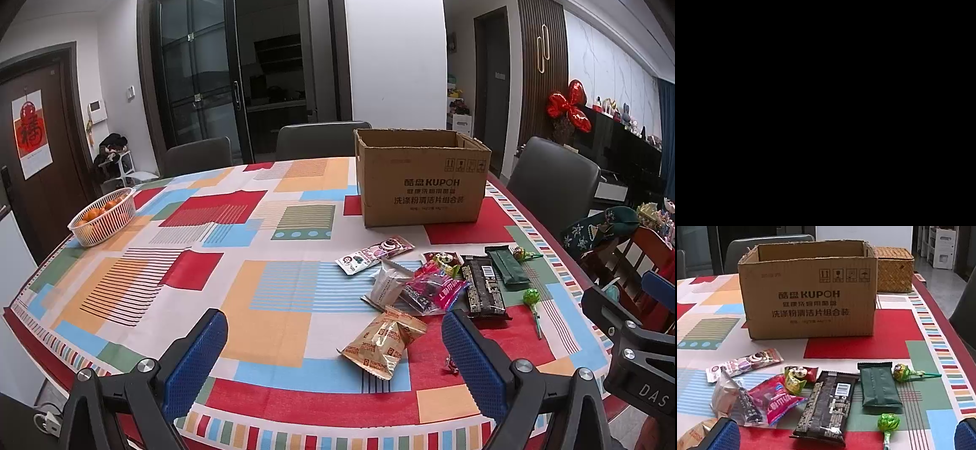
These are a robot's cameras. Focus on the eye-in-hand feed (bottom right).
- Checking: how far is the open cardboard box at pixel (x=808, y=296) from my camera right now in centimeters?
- approximately 42.5 cm
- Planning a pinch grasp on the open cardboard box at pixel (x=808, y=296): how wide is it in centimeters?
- approximately 22.9 cm
